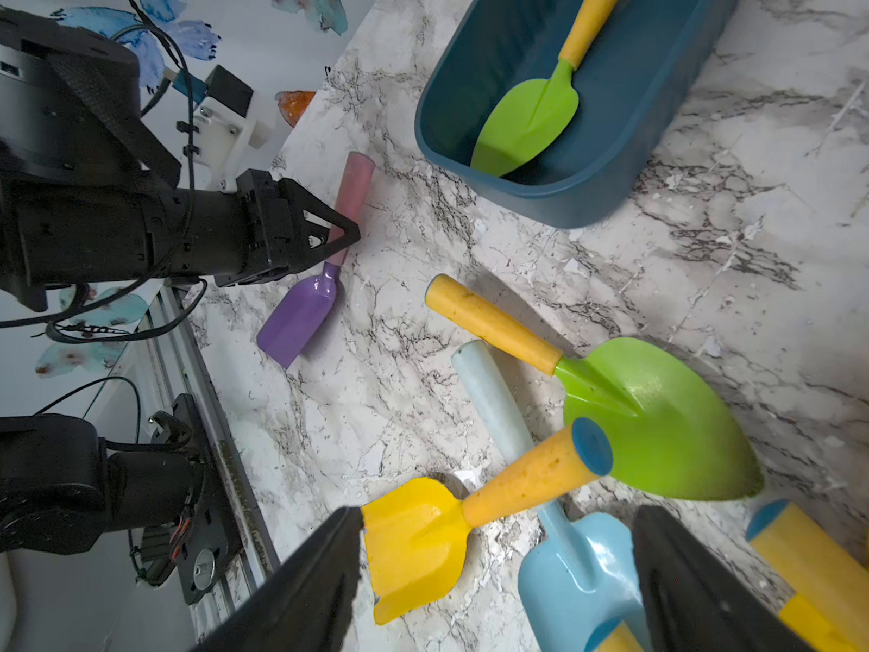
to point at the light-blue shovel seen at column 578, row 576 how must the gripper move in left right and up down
Right: 4.8 centimetres, down: 11.7 centimetres.
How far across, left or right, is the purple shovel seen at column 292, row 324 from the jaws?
Left: 18.8 centimetres.
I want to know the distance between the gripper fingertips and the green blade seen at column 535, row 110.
28.0 centimetres.
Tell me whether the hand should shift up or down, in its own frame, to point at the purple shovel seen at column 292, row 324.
Down.
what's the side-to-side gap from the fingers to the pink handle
Left: 12.7 centimetres.
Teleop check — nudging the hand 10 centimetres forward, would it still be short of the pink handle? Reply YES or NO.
YES.
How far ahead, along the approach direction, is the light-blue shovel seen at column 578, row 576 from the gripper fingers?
5.9 centimetres.
